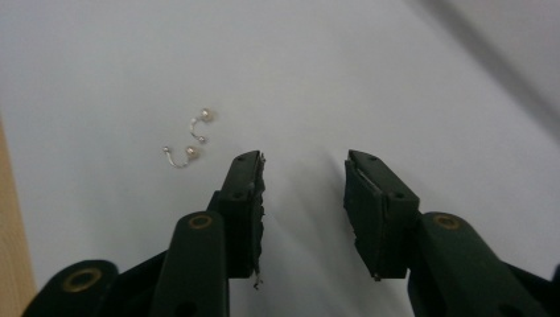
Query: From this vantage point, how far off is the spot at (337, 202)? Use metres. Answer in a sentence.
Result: The camera is separated from the spot at (337, 202) by 0.122 metres.
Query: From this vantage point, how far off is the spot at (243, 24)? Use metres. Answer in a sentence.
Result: The camera is separated from the spot at (243, 24) by 0.150 metres.
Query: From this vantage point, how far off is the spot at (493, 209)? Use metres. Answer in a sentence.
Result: The camera is separated from the spot at (493, 209) by 0.114 metres.
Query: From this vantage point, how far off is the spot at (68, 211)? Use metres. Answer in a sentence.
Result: The camera is separated from the spot at (68, 211) by 0.134 metres.
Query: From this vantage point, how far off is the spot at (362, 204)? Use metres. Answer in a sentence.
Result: The camera is separated from the spot at (362, 204) by 0.082 metres.
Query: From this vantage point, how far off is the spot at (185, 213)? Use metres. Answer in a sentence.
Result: The camera is separated from the spot at (185, 213) by 0.128 metres.
